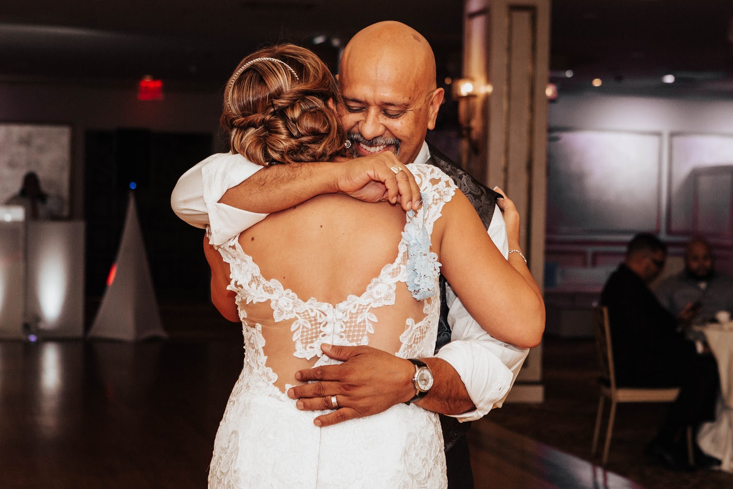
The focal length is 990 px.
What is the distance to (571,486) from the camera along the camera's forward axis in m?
5.01

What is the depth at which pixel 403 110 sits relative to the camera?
1.74 metres

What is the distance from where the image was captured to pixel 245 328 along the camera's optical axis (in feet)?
5.67

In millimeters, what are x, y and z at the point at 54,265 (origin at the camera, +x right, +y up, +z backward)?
(-3199, -219, -10105)

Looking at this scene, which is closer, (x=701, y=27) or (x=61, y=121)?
(x=701, y=27)

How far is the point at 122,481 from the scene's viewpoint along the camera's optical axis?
4817mm

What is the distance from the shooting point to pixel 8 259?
9987 millimetres

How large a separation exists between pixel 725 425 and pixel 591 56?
6.47 m

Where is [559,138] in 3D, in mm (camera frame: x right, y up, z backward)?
(2760, 1519, -14219)

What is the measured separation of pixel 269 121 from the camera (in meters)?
1.56

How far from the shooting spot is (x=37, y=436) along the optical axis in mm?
5742

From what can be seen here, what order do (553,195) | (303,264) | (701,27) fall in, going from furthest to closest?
(553,195)
(701,27)
(303,264)

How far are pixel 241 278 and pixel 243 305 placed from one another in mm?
53

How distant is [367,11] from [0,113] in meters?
8.03

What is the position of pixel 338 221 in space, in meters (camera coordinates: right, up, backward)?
(-0.05, 0.04, -1.57)

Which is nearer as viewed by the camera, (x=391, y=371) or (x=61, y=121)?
(x=391, y=371)

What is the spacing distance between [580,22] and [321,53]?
10.4ft

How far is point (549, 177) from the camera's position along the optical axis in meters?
14.3

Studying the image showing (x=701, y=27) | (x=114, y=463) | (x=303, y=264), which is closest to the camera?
(x=303, y=264)

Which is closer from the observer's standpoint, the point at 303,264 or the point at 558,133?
the point at 303,264

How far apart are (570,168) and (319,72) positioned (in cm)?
1313

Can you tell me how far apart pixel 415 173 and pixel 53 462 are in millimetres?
4154

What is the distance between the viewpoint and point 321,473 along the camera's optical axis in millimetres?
1616
